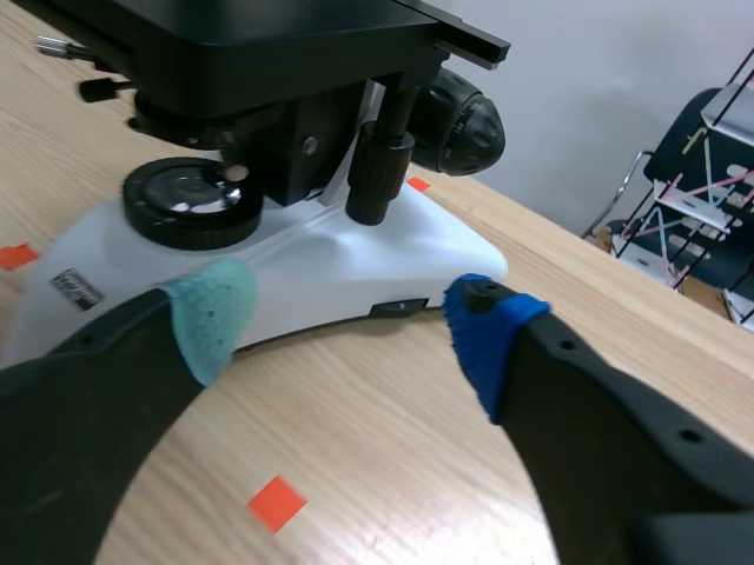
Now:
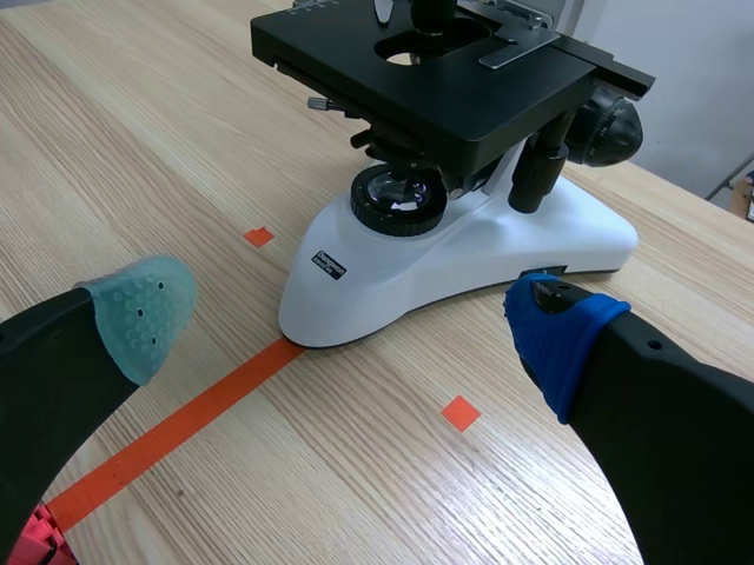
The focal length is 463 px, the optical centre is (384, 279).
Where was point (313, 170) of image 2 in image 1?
[122, 178]
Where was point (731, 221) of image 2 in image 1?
[601, 257]
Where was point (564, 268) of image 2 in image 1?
[426, 302]
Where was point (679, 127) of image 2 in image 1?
[548, 180]
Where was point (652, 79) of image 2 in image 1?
[507, 43]
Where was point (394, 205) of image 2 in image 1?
[180, 206]
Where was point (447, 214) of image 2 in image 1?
[264, 225]
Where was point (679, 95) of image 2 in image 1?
[546, 150]
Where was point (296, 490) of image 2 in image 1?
out of view
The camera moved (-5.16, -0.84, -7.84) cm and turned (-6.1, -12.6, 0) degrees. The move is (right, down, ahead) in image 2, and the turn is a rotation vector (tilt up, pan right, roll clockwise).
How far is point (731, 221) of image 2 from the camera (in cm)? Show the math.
In image 1: (601, 257)
Lens distortion: small
With the camera's turn undone = (601, 257) rotated by (6.1, 12.6, 0) degrees = (746, 200)
Shift in y = 200 - 221 = -21 px
Pixels from centre = 200 - 279 = -79 px
Depth = (focal length * move down - pixels from centre * move ahead) / shift = (463 * (-0.84) - (-79) * (-7.84)) / (-21) = (-388.92 - 619.36) / (-21) = -1008.28 / (-21) = 48.0 cm
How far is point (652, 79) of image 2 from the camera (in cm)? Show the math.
In image 1: (507, 43)
Lens distortion: small
With the camera's turn undone = (507, 43) rotated by (6.1, 12.6, 0) degrees = (638, -49)
Shift in y = -49 - 79 = -128 px
Pixels from centre = -49 - 279 = -328 px
Depth = (focal length * move down - pixels from centre * move ahead) / shift = (463 * (-0.84) - (-328) * (-7.84)) / (-128) = (-388.92 - 2571.52) / (-128) = -2960.44 / (-128) = 23.1 cm
